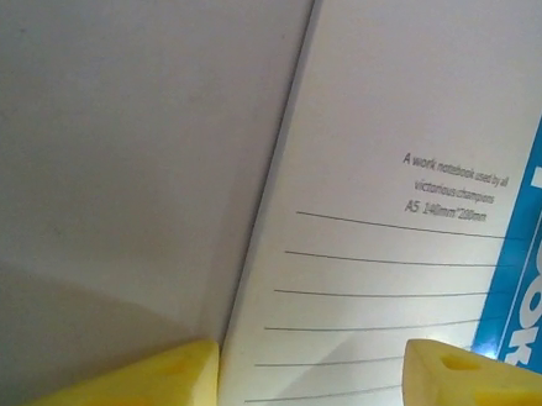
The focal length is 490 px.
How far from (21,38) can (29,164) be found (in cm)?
1.7

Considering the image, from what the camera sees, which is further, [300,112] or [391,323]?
[391,323]

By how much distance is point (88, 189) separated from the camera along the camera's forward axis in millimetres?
76

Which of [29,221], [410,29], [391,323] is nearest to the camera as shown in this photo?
[29,221]

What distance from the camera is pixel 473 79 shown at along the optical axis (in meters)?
0.109

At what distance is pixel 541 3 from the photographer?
11.2 centimetres

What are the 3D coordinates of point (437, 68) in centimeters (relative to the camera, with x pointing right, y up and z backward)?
(3.6, 2.9, -10.2)

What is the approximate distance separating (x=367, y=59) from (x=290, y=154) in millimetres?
24

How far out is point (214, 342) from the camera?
3.52 inches

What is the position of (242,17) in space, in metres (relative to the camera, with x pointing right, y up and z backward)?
(-0.005, 0.030, -0.078)

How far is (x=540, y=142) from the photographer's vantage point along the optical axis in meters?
0.129

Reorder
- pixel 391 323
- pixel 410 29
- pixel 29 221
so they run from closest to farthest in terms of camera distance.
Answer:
pixel 29 221, pixel 410 29, pixel 391 323

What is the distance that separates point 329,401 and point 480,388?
5.6 centimetres

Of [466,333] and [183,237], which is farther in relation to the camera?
[466,333]

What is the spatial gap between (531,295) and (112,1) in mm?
147

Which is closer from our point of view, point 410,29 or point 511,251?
point 410,29

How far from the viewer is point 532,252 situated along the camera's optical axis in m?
0.144

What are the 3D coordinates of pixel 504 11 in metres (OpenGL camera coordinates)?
(0.054, 0.045, -0.107)

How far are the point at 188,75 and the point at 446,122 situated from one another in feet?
0.204

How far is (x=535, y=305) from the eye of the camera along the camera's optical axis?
0.509 feet

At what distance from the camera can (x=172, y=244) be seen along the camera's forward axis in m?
0.086

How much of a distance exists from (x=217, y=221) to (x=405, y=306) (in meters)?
0.060

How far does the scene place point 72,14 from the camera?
67mm
